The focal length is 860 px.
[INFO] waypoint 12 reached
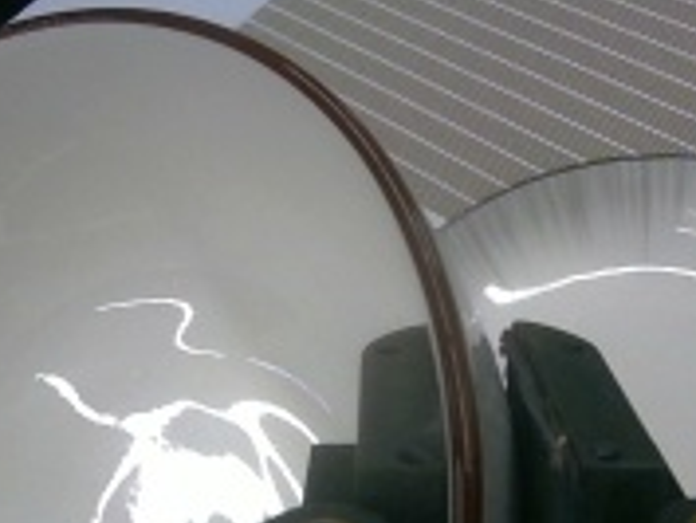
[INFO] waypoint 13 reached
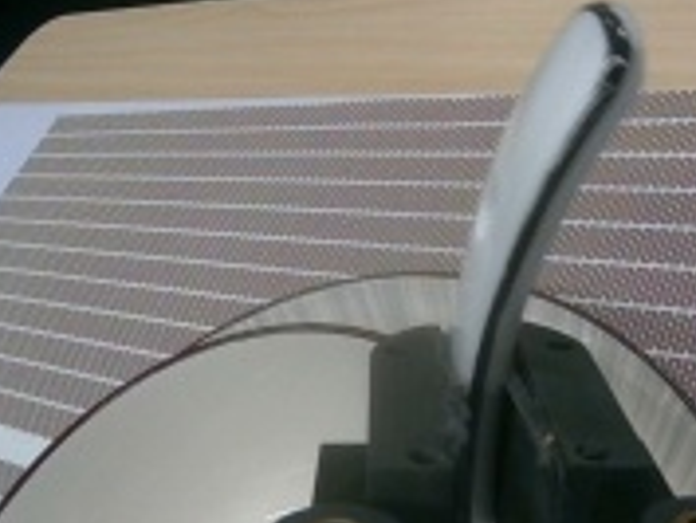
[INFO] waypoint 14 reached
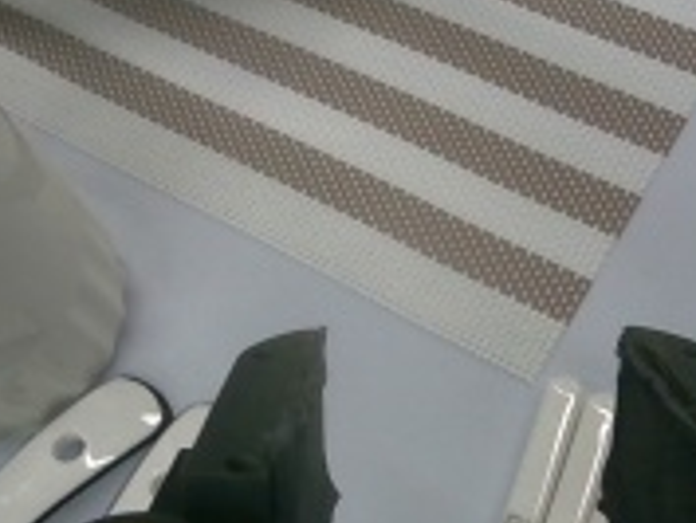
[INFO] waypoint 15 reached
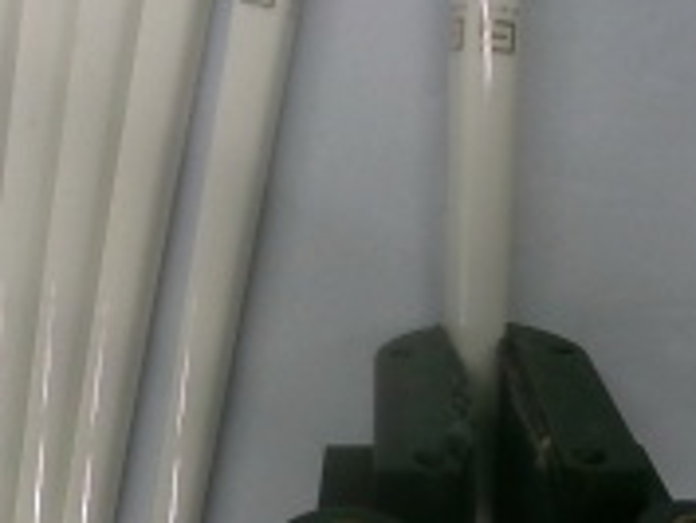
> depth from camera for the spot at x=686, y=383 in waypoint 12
259 millimeters
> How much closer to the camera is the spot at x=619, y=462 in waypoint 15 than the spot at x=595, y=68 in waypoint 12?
280 millimeters
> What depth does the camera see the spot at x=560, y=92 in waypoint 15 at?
104 millimeters
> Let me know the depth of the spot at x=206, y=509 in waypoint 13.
170 millimeters
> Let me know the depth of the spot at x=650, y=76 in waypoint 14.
197 millimeters
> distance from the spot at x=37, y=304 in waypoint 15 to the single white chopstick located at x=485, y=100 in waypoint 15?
62 millimeters
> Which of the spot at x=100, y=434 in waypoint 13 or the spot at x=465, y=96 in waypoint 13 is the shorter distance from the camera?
the spot at x=100, y=434 in waypoint 13
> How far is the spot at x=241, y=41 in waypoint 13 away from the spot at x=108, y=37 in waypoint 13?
117 millimeters
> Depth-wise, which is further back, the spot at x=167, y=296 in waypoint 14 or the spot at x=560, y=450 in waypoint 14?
the spot at x=167, y=296 in waypoint 14
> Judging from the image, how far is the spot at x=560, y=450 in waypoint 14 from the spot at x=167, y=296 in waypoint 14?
91 millimeters
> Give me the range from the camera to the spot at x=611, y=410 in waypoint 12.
82 millimeters
